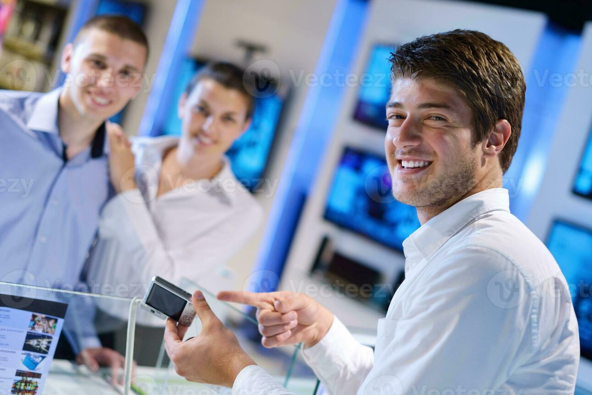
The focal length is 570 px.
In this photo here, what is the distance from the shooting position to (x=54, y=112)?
283 cm

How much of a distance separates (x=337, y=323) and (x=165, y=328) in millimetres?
521

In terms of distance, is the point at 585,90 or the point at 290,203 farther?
the point at 290,203

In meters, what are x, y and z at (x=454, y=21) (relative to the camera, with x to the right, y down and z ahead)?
(1.19, -1.32, 4.28)

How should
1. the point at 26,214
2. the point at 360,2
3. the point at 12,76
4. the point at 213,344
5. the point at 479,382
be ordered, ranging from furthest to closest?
the point at 360,2, the point at 12,76, the point at 26,214, the point at 213,344, the point at 479,382

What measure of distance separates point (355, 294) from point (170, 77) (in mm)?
2206

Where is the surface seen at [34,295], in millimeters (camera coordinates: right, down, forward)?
(-568, 214, 1230)

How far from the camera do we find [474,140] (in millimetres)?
1355

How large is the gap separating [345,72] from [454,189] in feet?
11.9

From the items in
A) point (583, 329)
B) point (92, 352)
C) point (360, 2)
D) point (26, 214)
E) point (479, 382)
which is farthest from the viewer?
point (360, 2)

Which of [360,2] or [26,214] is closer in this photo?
[26,214]

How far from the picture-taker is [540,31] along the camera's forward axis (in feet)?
12.2

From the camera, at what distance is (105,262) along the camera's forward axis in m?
3.19

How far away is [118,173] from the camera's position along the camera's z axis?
3190 mm

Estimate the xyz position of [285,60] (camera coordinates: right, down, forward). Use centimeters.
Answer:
(-9, -110, 459)

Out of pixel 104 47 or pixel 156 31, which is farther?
pixel 156 31

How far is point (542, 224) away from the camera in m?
3.62

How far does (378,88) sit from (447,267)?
3.68 metres

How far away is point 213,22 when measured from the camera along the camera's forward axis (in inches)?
172

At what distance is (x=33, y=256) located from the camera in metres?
2.82

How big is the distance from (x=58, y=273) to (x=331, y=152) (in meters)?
2.56

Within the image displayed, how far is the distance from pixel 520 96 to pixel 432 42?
268mm

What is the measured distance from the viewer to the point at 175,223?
139 inches
